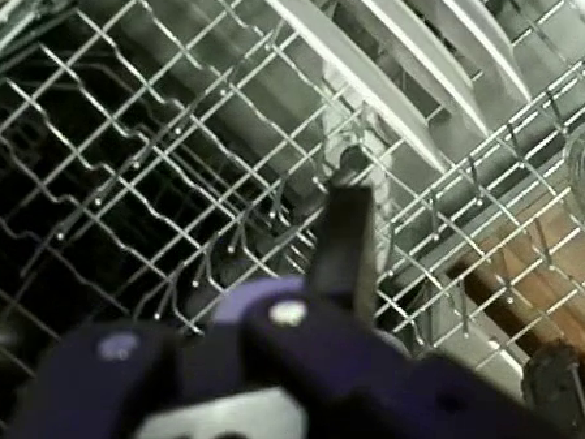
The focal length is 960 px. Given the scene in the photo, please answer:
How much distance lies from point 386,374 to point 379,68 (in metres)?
0.539

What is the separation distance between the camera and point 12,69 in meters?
0.790

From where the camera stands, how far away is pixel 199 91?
2.567ft

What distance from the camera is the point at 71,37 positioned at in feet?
2.594

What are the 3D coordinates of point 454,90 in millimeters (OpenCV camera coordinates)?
(96, -77, 559)

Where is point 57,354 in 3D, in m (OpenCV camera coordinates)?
(-0.025, 0.015, 0.114)

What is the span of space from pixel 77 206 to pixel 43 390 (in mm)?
724

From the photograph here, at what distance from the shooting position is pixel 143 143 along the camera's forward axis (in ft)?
2.641

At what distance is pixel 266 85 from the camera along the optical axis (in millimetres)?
772

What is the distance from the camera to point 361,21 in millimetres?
609

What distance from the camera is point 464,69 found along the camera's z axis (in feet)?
1.927

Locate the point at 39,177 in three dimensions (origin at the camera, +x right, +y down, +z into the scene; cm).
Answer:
(-19.6, -3.5, 80.6)

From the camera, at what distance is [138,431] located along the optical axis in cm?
10.3

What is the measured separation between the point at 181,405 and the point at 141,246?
731 millimetres

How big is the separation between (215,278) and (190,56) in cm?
18.8

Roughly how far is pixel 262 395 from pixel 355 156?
67.2cm

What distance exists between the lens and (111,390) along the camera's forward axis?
0.107m

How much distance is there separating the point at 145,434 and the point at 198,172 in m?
0.720
